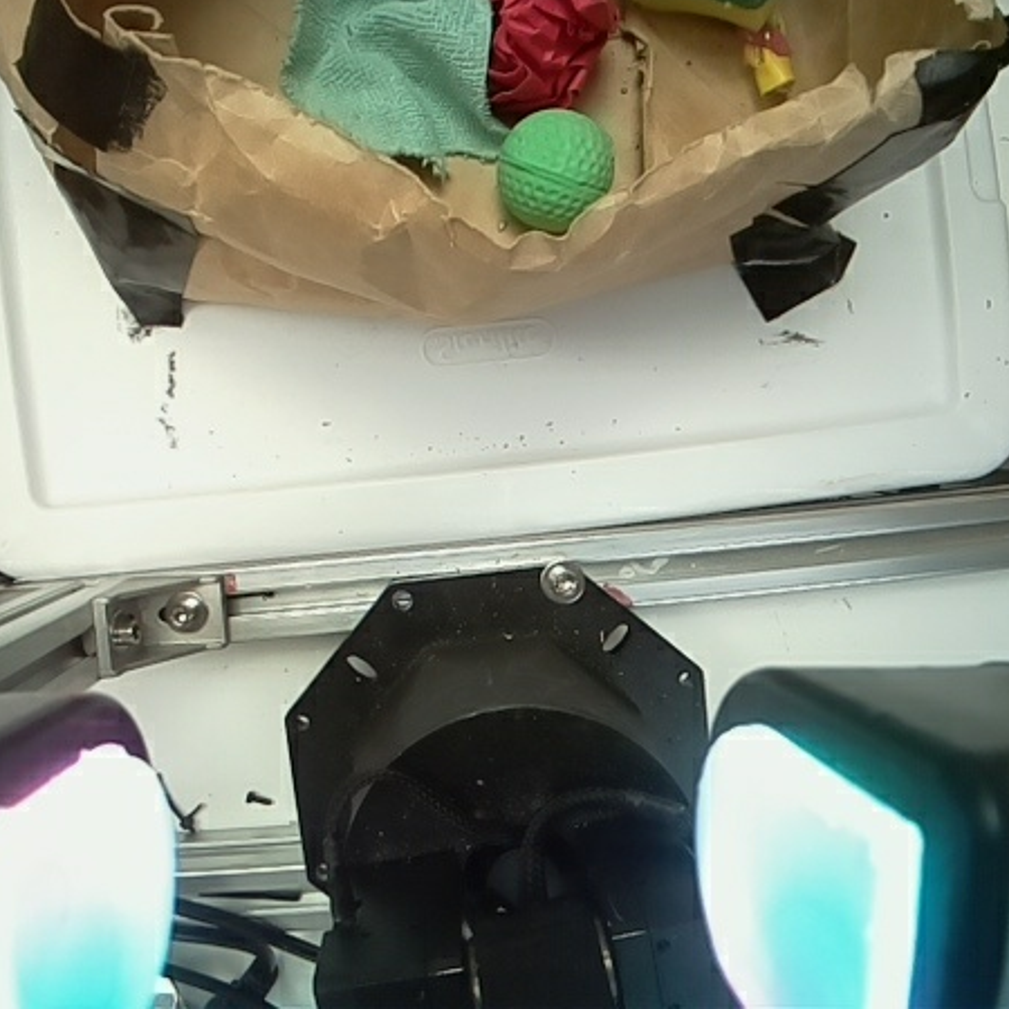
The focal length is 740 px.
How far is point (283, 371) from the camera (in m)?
0.283
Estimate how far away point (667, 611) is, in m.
0.285
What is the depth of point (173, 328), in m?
0.283
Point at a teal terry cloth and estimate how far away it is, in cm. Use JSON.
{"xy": [389, 54], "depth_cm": 26.2}
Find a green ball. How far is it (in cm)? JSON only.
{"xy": [559, 158], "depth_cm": 24.5}
